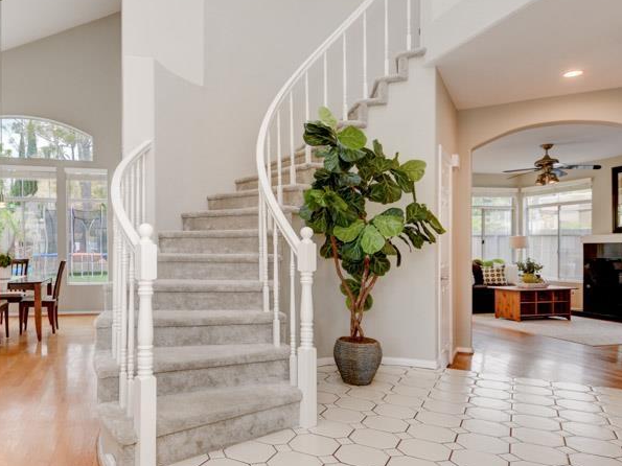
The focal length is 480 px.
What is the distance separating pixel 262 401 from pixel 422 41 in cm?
313

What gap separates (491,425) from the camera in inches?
112

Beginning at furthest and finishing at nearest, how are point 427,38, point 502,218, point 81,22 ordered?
point 502,218, point 81,22, point 427,38

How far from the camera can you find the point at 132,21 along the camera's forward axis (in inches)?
174

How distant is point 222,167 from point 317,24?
2046mm

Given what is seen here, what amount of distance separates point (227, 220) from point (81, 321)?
12.7 feet

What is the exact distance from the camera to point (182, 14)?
4.51 m

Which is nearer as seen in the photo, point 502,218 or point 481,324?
point 481,324

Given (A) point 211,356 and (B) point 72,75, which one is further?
(B) point 72,75

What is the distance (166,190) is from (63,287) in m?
4.08

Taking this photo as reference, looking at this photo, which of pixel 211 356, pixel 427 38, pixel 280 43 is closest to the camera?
pixel 211 356

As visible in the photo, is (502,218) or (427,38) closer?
(427,38)

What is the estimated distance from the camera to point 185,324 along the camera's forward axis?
267 cm

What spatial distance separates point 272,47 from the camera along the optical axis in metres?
5.09

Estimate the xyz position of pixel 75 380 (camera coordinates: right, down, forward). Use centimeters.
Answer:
(-183, 115, 341)

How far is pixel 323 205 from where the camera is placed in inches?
128

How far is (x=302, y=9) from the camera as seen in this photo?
17.4 feet

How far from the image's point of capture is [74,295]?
6.98m

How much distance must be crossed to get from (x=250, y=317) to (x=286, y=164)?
2.07 meters

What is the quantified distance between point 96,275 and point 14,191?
1808 mm

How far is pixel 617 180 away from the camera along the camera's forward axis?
889 centimetres

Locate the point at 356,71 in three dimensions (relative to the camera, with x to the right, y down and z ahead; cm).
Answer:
(45, -173, 536)

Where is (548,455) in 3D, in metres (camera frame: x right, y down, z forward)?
(1.11, 1.07, 2.48)
